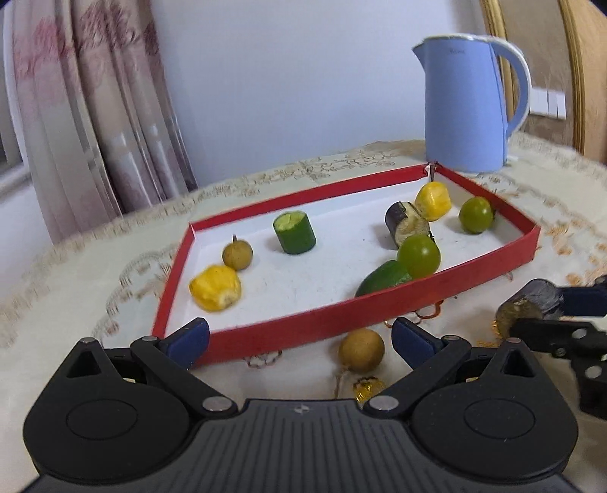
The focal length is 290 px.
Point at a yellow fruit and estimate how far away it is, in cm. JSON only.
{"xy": [216, 288], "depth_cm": 22.1}
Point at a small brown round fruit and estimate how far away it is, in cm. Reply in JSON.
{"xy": [361, 348], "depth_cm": 15.4}
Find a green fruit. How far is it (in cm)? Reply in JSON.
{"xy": [475, 212], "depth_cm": 23.5}
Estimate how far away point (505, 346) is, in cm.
7.9
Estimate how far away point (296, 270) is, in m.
0.256
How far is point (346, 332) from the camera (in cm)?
18.6
